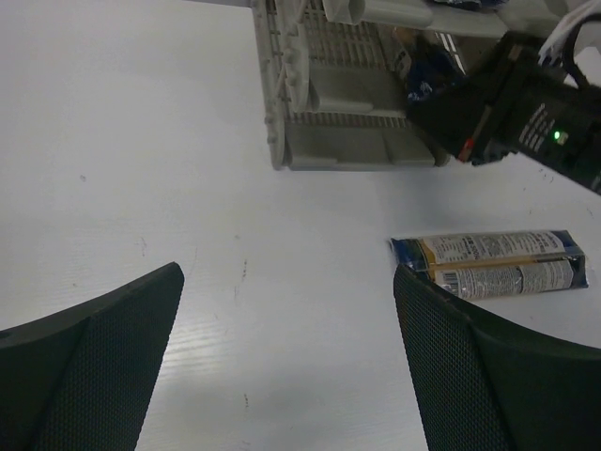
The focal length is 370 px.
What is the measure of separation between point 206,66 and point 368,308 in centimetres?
37.4

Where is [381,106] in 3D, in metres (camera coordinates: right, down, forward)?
(0.083, -0.125, 0.376)

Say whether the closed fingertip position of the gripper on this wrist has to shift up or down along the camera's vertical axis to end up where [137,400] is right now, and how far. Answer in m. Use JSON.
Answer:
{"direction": "down", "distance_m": 0.035}

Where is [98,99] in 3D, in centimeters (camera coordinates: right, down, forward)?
(-23.8, -15.2, 42.9)

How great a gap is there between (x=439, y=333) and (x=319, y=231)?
1.123 feet

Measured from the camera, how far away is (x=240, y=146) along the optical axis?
1.491 feet

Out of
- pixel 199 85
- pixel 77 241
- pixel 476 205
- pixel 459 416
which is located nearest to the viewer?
pixel 459 416

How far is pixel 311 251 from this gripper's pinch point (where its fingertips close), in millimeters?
278

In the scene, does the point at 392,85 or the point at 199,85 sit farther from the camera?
the point at 199,85

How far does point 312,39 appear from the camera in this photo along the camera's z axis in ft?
1.291

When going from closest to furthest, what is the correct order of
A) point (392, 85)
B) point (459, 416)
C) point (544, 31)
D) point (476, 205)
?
point (459, 416)
point (544, 31)
point (392, 85)
point (476, 205)

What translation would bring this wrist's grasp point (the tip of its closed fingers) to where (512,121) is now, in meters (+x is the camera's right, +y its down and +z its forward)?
(0.166, -0.098, 0.127)

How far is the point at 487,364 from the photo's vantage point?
72 millimetres

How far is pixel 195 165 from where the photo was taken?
429mm

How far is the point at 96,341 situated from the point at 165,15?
0.544 metres

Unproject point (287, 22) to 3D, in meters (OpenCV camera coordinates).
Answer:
(-0.012, -0.192, 0.341)

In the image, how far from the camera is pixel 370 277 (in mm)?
433

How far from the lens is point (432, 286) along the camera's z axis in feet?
0.384

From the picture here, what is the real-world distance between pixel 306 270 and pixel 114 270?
0.653 feet

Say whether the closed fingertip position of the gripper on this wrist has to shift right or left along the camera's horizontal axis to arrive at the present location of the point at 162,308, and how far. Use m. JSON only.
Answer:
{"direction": "left", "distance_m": 0.042}

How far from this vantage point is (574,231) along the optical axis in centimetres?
54.7

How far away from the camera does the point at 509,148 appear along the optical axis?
11.95 inches

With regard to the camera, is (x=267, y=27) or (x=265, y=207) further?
(x=267, y=27)

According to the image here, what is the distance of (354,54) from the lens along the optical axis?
0.399m

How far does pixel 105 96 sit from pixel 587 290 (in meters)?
0.682

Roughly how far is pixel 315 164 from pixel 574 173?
0.270 metres

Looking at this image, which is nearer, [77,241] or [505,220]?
[77,241]
